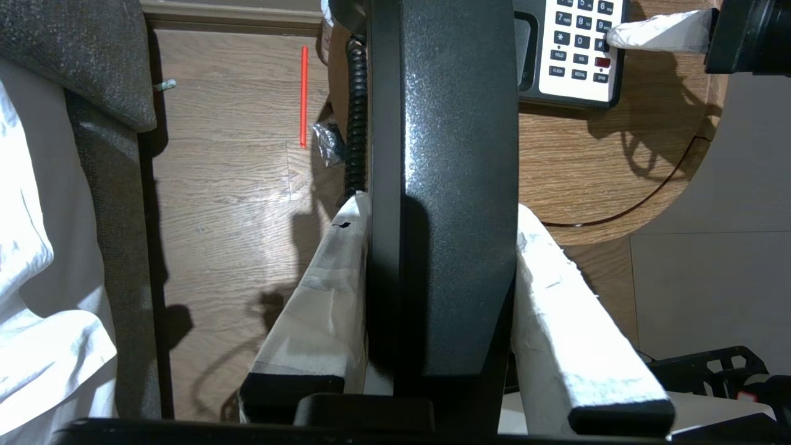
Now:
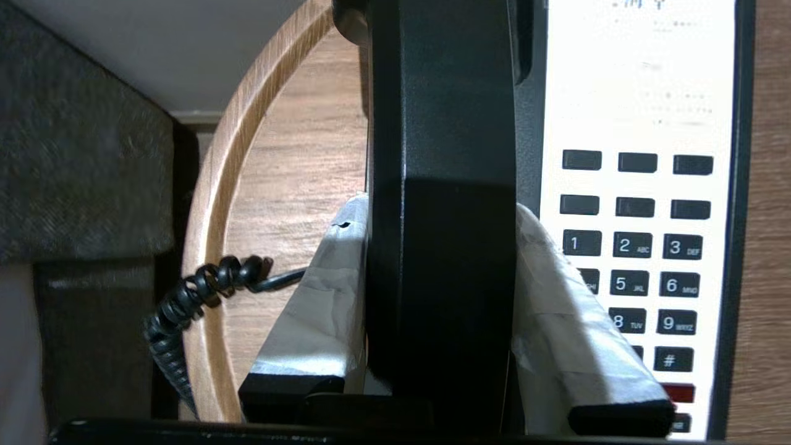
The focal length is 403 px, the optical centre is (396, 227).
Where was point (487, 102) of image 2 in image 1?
moved
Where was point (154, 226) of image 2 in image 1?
[145, 99]
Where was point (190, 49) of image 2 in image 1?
out of view
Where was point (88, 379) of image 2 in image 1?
[114, 224]
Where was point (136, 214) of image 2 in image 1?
[135, 80]
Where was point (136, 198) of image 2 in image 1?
[133, 65]
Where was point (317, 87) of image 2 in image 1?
out of view
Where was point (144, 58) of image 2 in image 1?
out of view
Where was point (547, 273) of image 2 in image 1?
on the gripper
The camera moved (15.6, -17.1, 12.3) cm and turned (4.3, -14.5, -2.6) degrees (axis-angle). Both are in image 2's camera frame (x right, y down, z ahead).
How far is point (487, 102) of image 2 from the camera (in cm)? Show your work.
In image 1: it moved, so can't triangulate
Estimated depth: about 8.7 cm
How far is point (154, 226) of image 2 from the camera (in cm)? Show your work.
In image 1: (145, 99)
Lens distortion: small
Corrected for the turn = (145, 99) rotated by (-4.3, 14.5, 2.6) degrees = (277, 136)
Parallax in x = 277 - 154 = 123 px
Pixels from centre = 277 - 396 = -119 px
Depth = (focal length * move right - pixels from centre * move ahead) / parallax = (403 * 15.6 - (-119) * 12.3) / 123 = (6286.8 - (-1463.7)) / 123 = 7750.5 / 123 = 63.0 cm
